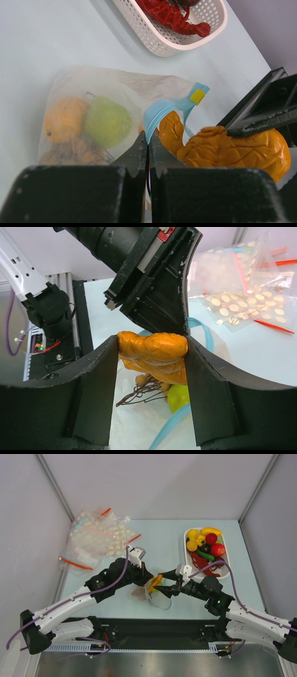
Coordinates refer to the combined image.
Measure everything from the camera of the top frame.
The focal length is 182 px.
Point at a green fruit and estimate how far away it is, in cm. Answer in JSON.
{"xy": [107, 121], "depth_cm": 33.3}
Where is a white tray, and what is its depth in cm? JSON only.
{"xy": [176, 46], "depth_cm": 34.9}
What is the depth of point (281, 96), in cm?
13.5
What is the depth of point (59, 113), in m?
0.329
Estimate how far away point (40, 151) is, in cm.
30.0
